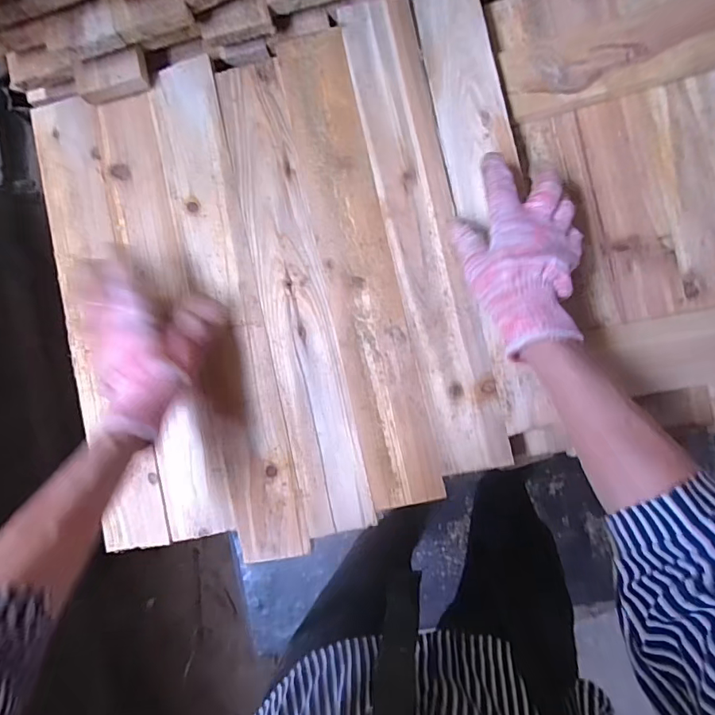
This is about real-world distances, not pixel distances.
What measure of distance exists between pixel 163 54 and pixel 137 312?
317mm

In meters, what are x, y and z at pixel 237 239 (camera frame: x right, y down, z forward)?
(-0.127, -0.124, 0.489)

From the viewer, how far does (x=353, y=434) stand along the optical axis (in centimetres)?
47.0

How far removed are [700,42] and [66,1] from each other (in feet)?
2.03

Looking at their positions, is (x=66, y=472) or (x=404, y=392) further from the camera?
(x=404, y=392)

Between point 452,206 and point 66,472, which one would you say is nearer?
point 66,472

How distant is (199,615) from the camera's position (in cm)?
203.0

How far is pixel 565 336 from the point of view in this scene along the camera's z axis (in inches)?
14.24

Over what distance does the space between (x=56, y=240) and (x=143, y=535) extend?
33.5 cm

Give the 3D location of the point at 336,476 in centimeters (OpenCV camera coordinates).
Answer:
(-2.1, 12.0, 47.0)

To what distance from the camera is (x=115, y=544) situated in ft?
1.62

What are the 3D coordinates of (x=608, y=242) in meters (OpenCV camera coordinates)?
(0.264, -0.121, 0.487)

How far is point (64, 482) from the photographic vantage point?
0.34 metres

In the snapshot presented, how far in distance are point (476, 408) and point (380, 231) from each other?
204 millimetres

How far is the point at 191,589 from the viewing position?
2042mm

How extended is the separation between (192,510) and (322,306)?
9.96 inches

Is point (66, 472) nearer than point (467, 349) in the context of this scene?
Yes

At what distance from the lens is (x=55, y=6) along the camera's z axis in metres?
0.43

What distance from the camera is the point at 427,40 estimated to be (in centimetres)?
48.6

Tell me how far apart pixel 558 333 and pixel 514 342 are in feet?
0.11

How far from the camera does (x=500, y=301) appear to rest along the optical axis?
1.266 ft
